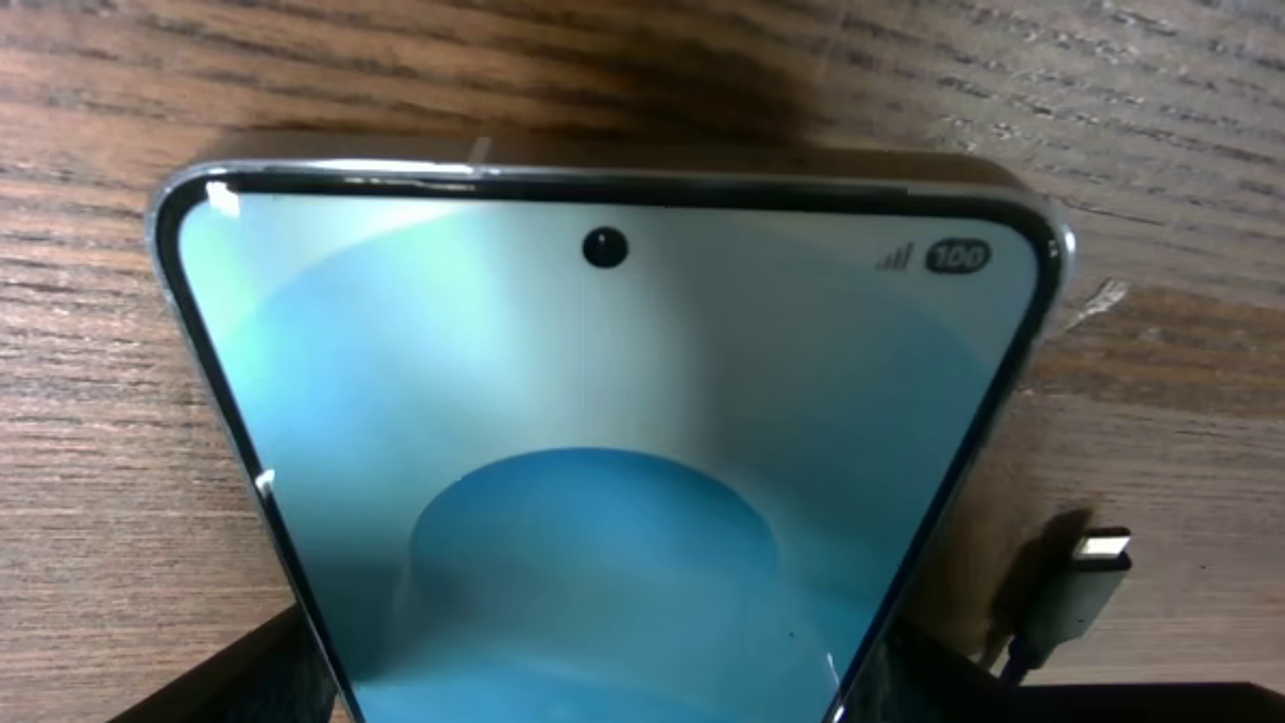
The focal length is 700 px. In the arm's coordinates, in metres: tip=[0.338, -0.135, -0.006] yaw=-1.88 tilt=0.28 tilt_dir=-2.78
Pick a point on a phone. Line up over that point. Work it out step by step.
Phone: at (610, 376)
Where the gripper would land: (592, 634)
Gap right in the image ~ 0.000 m
Gap up in the image ~ 0.049 m
Image right, in the arm's axes = (cos(yaw), sin(yaw)) = (cos(-1.88), sin(-1.88)) = (-0.304, -0.953)
Image up, in the arm's axes = (-sin(yaw), cos(yaw)) = (0.953, -0.304)
Move = gap right * image right + gap up * image up = 0.000 * (-0.304, -0.953) + 0.049 * (0.953, -0.304) = (0.047, -0.015) m
Goal = tip + move = (0.338, -0.135) + (0.047, -0.015) = (0.385, -0.150) m
Length of the move = sqrt(0.047**2 + (-0.015)**2) = 0.049 m
Lined up before the move (within 0.02 m)? 0.049 >= 0.02, so no
